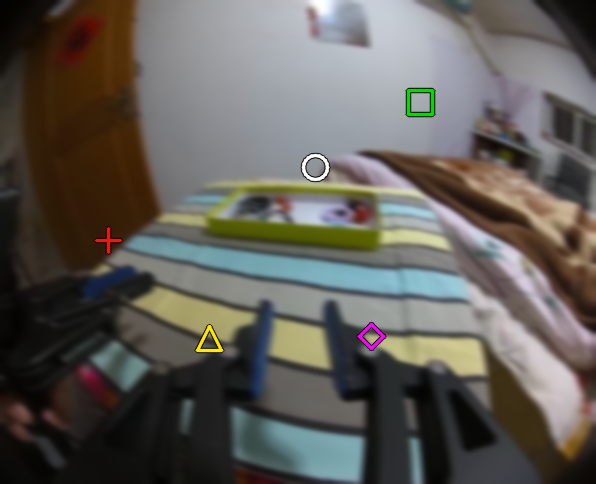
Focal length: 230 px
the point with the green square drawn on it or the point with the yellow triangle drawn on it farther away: The point with the green square drawn on it.
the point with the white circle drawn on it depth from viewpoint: 1463 mm.
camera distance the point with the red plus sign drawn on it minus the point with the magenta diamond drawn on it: 838 mm.
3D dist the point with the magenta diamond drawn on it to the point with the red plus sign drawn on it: 1473 mm.
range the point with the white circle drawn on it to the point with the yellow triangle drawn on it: 1426 mm.
